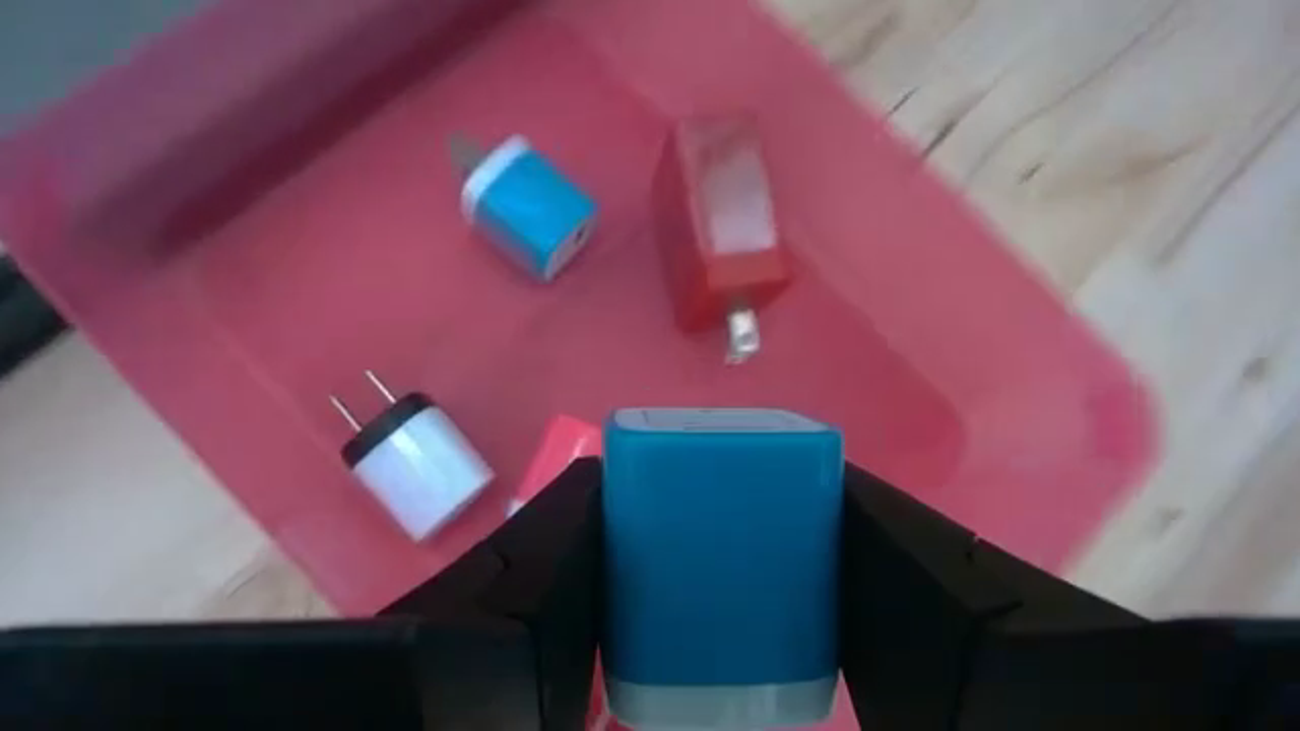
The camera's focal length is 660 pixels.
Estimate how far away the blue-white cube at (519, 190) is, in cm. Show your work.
Real size ~ 3.0 cm
Edges: (483, 232), (547, 159)
Size in the image = sqrt((547 - 483)**2 + (232 - 159)**2) = 97 px
Depth = focal length * real size / size in the image = 660 * 3.0 / 97 = 20.4 cm
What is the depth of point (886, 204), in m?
0.20
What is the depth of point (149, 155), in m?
0.19
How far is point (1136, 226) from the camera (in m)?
0.26
